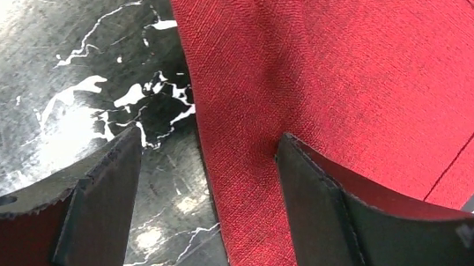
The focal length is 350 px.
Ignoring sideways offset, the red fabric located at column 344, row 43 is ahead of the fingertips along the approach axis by 4.7 cm.
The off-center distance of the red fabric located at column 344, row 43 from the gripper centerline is 6.8 cm to the right.
